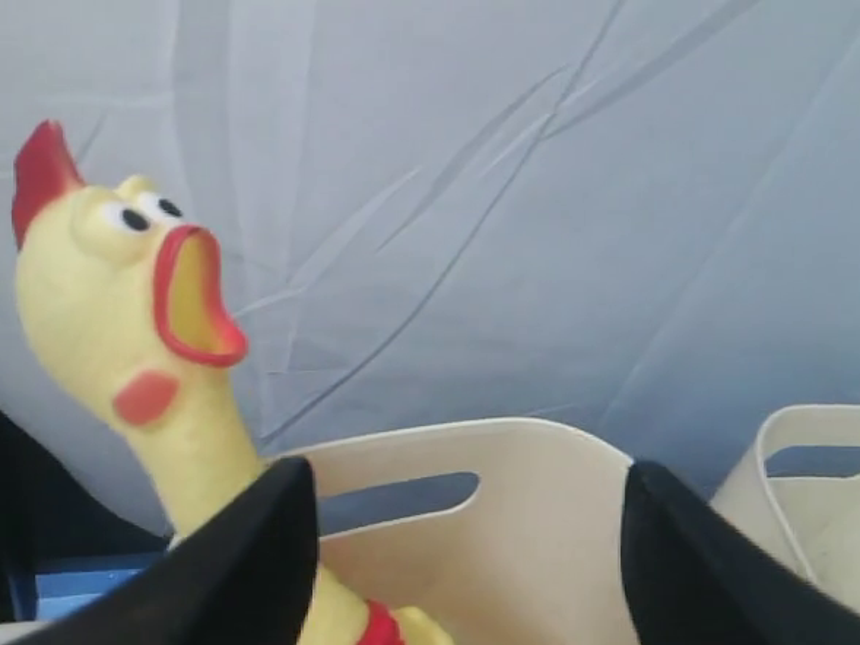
horizontal and vertical gripper correction for the chicken at [127, 324] = 8.5 centimeters to the left / 0.7 centimeters up
fingertip plane to the chicken at [127, 324] = 6.6 centimeters
